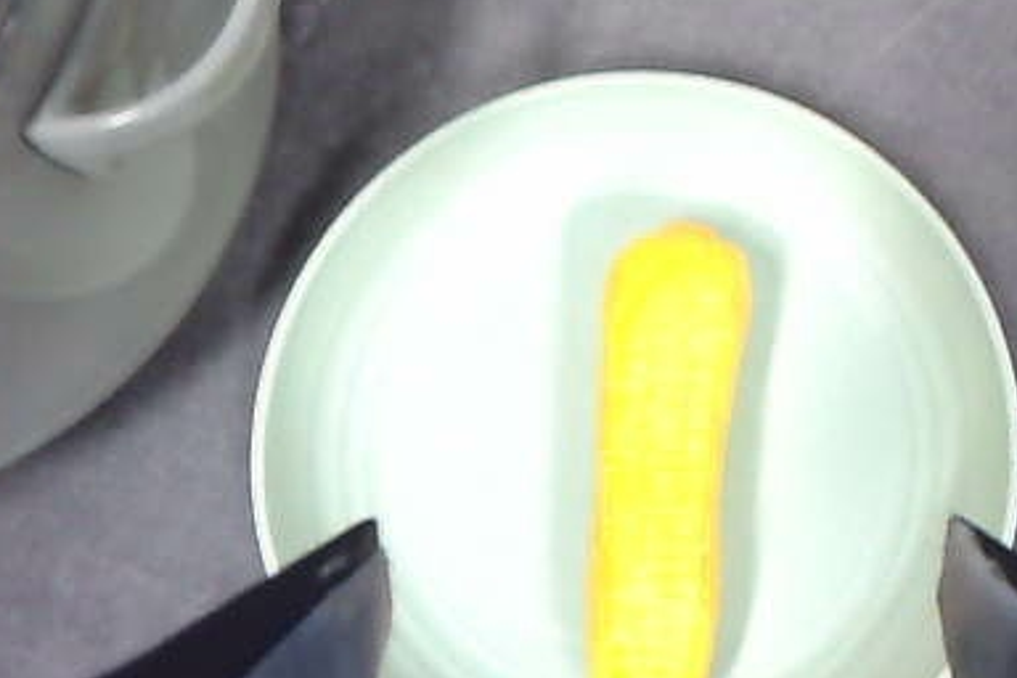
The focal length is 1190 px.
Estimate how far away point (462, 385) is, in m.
0.337
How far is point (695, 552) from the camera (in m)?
0.295
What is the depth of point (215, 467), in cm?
33.8
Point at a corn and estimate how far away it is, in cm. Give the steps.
Location: (679, 295)
Opposite edges: (598, 486), (719, 499)
Apparent size = sqrt((719 - 598)**2 + (499 - 486)**2) = 122 px
True size ~ 3.1 cm
Depth = focal length * true size / apparent size = 1190 * 3.1 / 122 = 30.2 cm
